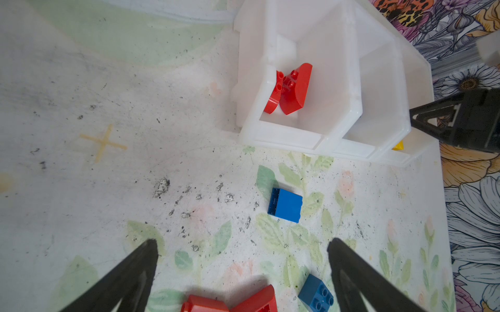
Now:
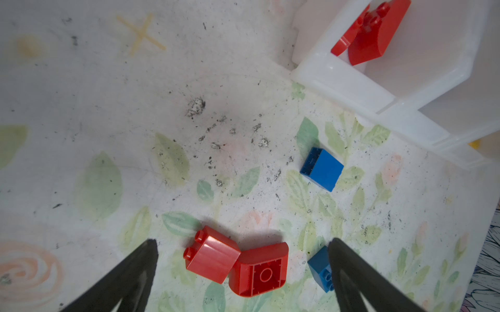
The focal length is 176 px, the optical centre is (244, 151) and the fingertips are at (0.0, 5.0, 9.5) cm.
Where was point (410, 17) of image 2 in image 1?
[316, 75]
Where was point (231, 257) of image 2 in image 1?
out of view
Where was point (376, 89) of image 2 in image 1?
[305, 133]
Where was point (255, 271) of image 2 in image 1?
out of view
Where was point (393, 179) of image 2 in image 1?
[350, 192]
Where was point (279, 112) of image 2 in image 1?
[236, 168]
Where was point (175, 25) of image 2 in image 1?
[133, 127]
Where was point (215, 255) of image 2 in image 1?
out of view
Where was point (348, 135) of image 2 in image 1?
[300, 168]
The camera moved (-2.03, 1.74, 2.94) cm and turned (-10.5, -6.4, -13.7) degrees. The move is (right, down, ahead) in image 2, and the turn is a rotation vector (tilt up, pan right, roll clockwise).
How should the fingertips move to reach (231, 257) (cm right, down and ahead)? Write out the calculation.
Same point in image 1: out of view, so can't triangulate
Depth by eye ≈ 15.3 cm
Right of the camera ≈ -1.1 cm
Down from the camera ≈ 8.7 cm
From the fingertips = (right, down, depth) - fingertips = (-1.1, 8.7, 15.3) - (0.0, 5.0, 9.5) = (-1.1, 3.7, 5.8) cm
Between the fingers? no
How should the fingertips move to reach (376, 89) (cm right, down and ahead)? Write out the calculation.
Same point in image 1: (305, 133)
Lens distortion: small
Without the rotation = (305, 133) rotated by (10.5, 6.4, 13.7) degrees = (337, 117)
Disparity in x = 337 - 376 = -39 px
Pixels from centre = 337 - 244 = 93 px
Depth = (focal length × move right - pixels from centre × move ahead) / disparity = (176 × (-2.03) - 93 × 2.94) / (-39) = (-357.28 - 273.42) / (-39) = -630.7 / (-39) = 16.2 cm
Right of the camera ≈ 12.2 cm
Down from the camera ≈ -5.4 cm
From the fingertips = (right, down, depth) - fingertips = (12.2, -5.4, 16.2) - (0.0, 5.0, 9.5) = (12.2, -10.4, 6.7) cm
Between the fingers? no
